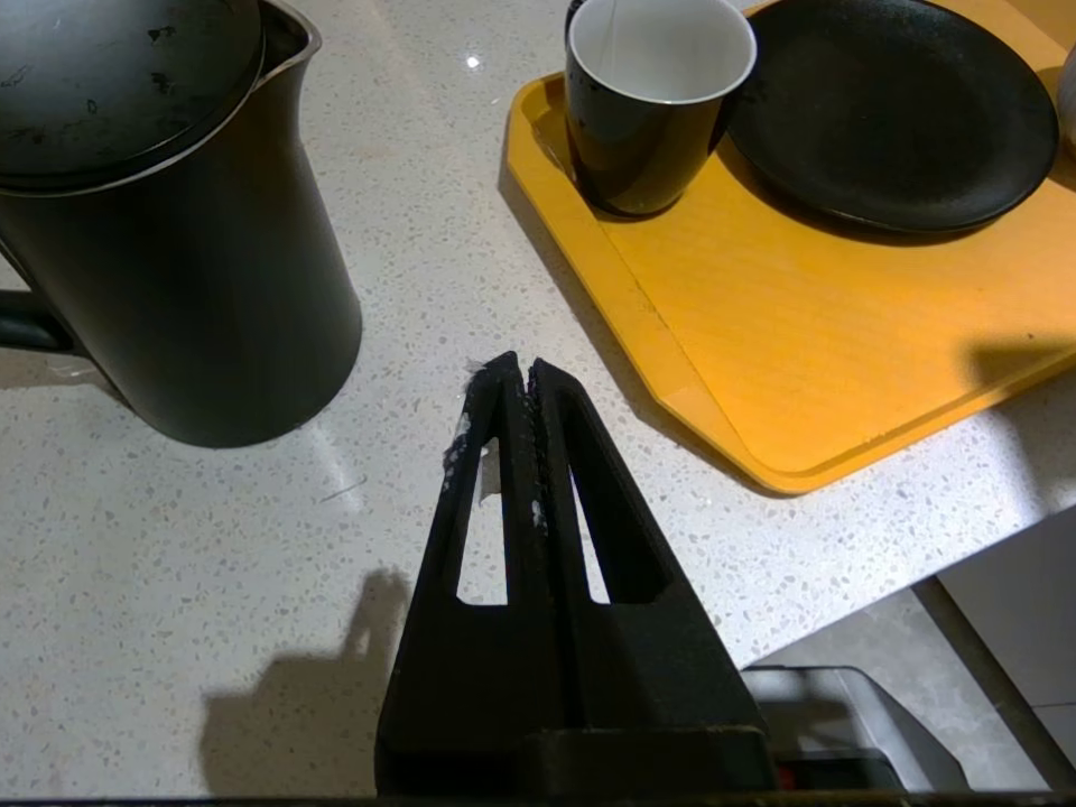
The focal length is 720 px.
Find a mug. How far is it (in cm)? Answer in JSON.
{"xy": [658, 52], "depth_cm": 39.1}
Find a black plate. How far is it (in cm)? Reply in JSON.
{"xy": [891, 121], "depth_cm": 44.1}
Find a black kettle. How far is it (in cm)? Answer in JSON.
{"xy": [94, 113], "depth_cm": 21.9}
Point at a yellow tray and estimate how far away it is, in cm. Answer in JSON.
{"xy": [817, 340], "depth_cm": 38.8}
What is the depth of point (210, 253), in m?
0.258
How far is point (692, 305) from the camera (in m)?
0.399
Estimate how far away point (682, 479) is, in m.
0.357
